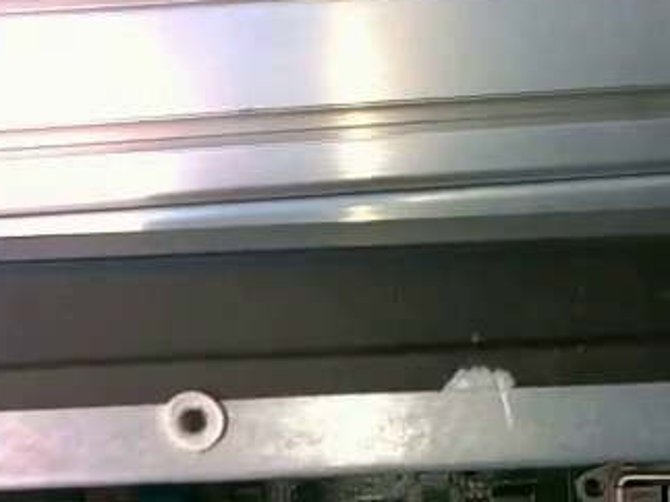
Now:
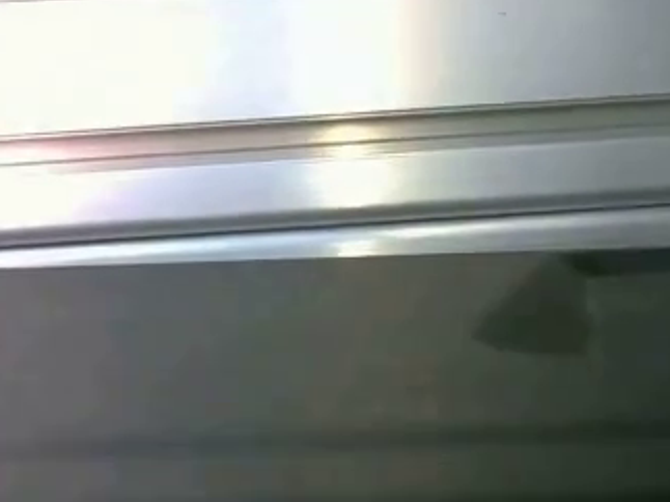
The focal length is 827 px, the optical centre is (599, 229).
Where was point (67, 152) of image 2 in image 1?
[357, 120]
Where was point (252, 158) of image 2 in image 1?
[504, 125]
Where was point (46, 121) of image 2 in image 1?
[341, 95]
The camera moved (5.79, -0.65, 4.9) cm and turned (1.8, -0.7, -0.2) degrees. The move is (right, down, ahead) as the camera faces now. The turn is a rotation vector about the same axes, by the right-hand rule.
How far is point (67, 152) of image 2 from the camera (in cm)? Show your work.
In image 1: (357, 120)
Lens distortion: too large to triangulate
Depth ~ 19.2 cm
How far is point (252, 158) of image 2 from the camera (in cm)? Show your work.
In image 1: (504, 125)
Lens distortion: small
With the camera's turn undone = (504, 125) rotated by (-1.8, 0.7, 0.2) degrees = (515, 151)
Parallax in x = 515 - 252 = 263 px
Pixels from centre = 515 - 599 = -84 px
Depth = (focal length * move right - pixels from centre * move ahead) / parallax = (827 * 5.79 - (-84) * 4.9) / 263 = (4788.33 - (-411.6)) / 263 = 5199.93 / 263 = 19.8 cm
